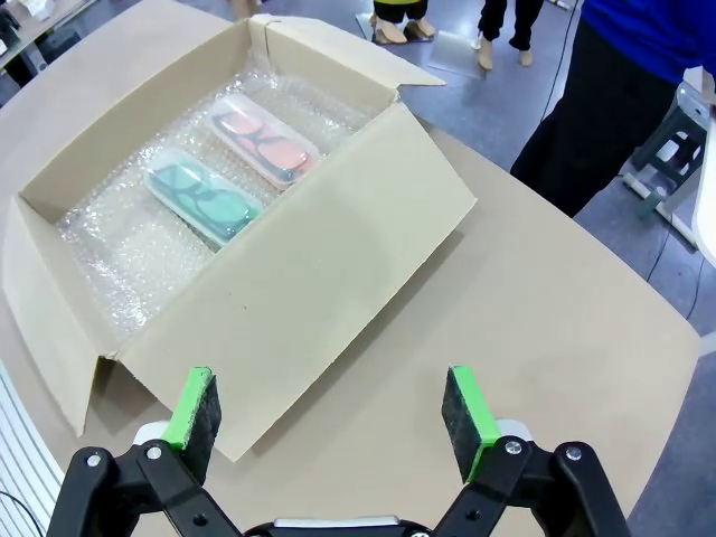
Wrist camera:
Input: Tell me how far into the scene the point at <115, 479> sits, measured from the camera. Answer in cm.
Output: about 7.9 cm
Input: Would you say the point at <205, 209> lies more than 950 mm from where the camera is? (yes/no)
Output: no
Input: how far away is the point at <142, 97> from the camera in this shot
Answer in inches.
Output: about 15.5 in
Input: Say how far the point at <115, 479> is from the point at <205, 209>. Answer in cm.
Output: about 35.2 cm
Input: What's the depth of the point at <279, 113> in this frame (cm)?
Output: about 46.5 cm
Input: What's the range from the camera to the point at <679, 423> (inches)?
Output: about 44.8 in
